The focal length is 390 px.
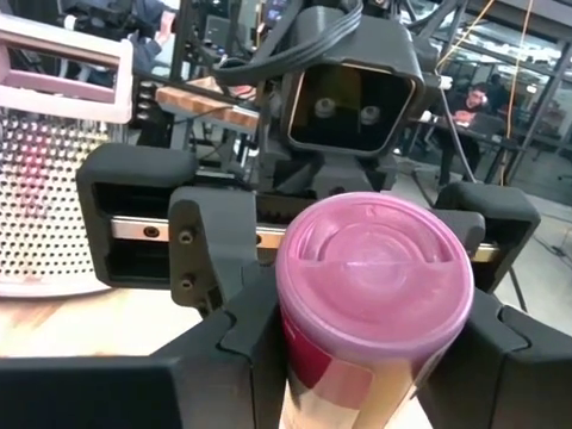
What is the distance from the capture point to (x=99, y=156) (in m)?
0.144

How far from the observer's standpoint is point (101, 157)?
14.3 centimetres

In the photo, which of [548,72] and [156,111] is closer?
[156,111]

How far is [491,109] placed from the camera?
13.707ft

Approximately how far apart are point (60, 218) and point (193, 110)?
127.2cm

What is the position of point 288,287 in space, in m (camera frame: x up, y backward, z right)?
(-0.012, -0.065, 0.001)

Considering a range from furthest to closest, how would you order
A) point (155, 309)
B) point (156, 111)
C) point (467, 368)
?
point (156, 111), point (155, 309), point (467, 368)

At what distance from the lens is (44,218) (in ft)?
1.290

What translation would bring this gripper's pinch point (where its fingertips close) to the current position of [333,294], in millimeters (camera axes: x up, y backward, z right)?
(5, 44, -13)

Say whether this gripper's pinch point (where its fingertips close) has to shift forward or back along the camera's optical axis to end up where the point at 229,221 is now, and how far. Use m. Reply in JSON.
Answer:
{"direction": "forward", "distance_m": 0.027}

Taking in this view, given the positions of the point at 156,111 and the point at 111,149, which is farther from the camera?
the point at 156,111

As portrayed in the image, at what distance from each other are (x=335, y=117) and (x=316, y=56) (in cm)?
2.9

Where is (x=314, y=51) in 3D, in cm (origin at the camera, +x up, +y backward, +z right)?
(5.6, -13.3, 1.0)

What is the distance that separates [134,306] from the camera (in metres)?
0.438

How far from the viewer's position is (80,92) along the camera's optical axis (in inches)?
15.17

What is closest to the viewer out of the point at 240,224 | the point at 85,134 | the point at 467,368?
the point at 467,368

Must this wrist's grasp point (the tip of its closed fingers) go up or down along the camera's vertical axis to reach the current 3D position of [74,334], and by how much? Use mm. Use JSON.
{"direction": "down", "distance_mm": 96}

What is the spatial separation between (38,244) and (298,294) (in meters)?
0.411

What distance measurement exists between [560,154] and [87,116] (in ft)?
16.725

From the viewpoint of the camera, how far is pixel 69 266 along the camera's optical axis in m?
0.410

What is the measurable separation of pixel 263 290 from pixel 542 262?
3748 mm

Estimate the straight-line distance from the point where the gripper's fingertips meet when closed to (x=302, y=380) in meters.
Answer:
0.040

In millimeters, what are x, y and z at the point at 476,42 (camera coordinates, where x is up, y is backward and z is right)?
(1893, -4032, 2088)

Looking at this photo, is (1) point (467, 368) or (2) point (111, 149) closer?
(1) point (467, 368)

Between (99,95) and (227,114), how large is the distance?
123.1cm

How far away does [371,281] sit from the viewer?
6.5 centimetres

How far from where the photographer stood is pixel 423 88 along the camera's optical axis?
143 millimetres
